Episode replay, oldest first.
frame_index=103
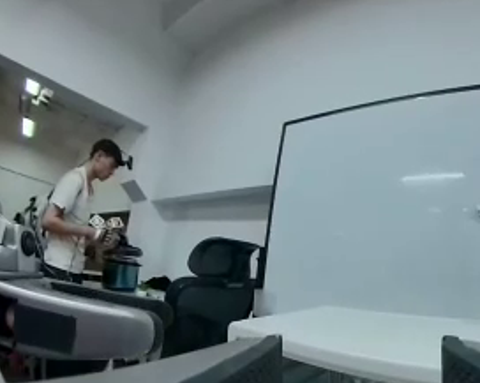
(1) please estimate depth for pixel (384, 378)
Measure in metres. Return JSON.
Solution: {"value_m": 0.19}
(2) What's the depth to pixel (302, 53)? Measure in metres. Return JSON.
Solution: {"value_m": 1.54}
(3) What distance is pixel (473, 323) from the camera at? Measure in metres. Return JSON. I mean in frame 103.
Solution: {"value_m": 0.25}
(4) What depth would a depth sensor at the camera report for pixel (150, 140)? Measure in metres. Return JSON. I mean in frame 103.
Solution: {"value_m": 2.53}
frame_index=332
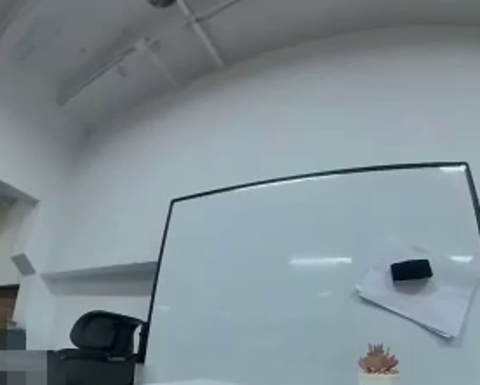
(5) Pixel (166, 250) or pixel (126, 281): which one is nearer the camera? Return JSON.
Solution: {"value": "pixel (166, 250)"}
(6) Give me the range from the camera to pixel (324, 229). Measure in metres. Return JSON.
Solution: {"value_m": 0.81}
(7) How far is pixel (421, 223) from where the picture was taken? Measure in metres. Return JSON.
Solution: {"value_m": 0.68}
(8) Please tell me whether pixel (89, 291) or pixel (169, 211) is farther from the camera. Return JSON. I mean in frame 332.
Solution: {"value": "pixel (89, 291)"}
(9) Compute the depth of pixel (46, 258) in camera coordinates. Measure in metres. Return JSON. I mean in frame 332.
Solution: {"value_m": 1.95}
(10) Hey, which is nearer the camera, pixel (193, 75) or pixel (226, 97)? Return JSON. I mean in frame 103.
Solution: {"value": "pixel (226, 97)"}
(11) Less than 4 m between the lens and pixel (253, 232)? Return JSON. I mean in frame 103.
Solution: {"value": true}
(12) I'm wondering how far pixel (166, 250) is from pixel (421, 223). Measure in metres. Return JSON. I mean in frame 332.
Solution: {"value_m": 0.94}
